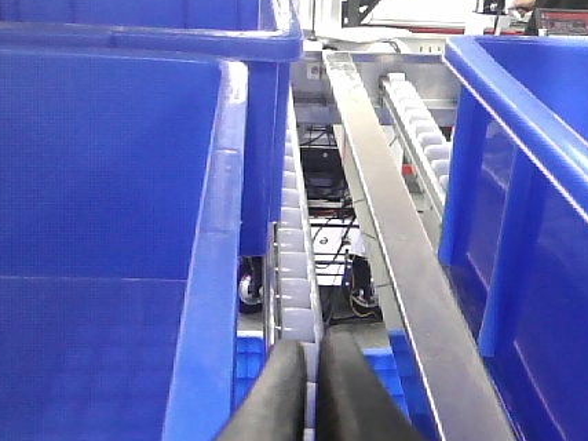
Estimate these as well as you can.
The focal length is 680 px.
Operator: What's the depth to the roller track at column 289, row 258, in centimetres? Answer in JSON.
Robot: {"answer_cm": 52.9}
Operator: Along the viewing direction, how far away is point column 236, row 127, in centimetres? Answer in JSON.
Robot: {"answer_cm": 31.4}
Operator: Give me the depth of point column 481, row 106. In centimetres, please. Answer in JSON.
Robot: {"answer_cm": 42.1}
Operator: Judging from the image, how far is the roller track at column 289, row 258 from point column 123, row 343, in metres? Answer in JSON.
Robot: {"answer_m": 0.156}
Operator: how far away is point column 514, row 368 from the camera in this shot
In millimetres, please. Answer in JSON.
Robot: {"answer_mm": 384}
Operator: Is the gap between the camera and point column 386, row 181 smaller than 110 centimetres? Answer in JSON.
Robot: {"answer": true}
